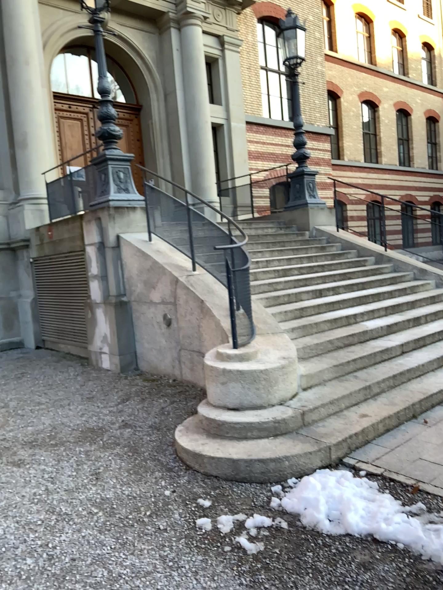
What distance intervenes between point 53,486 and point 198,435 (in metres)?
1.10

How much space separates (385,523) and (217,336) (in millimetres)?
2526

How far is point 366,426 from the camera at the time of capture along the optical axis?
3.88 m

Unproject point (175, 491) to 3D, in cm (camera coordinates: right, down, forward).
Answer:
(-30, 136, 330)

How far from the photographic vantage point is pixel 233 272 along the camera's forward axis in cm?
423

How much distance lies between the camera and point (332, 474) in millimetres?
3285

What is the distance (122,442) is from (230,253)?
6.03 ft

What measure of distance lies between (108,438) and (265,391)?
142cm

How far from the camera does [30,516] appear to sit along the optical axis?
10.1ft

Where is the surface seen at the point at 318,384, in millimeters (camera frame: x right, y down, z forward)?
(869, 856, 4367)

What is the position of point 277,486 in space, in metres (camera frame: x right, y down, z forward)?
(0.37, 1.31, 3.26)

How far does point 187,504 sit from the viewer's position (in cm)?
312

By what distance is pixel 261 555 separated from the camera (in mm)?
2596

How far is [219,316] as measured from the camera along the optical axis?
194 inches

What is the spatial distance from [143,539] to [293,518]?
873 millimetres

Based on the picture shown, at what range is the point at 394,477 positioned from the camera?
326 centimetres

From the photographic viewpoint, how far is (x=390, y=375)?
4.72 meters
